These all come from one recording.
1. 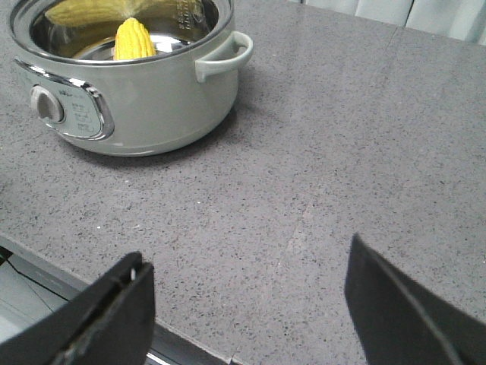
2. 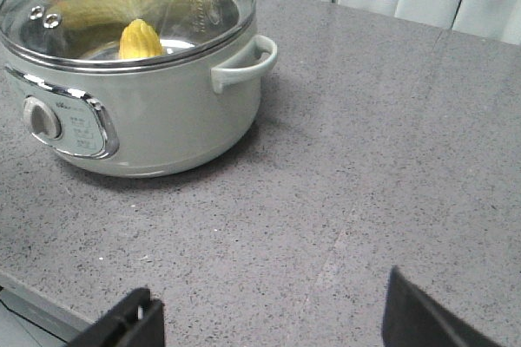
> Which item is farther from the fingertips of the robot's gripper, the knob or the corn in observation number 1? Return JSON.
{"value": "corn"}
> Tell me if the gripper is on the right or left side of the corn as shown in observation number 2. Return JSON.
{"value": "right"}
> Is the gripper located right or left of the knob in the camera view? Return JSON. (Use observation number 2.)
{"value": "right"}
